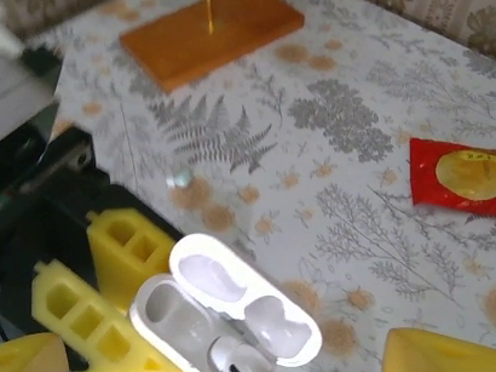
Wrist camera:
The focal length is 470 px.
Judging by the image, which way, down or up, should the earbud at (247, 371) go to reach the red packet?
Up
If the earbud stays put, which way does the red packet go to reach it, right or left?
Left
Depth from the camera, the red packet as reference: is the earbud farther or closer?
Closer
